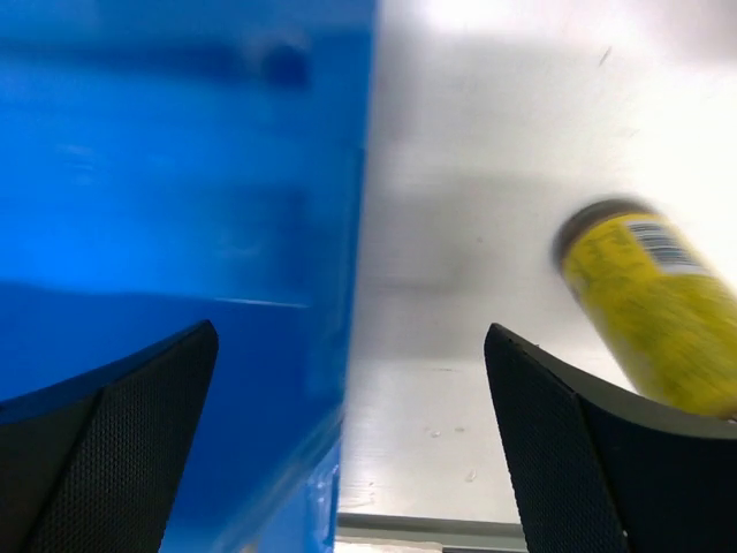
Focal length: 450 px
<question>State the distance between the gripper fingertips and the blue bin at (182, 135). I need it in m. Return JSON.</question>
<answer>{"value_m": 0.099}</answer>
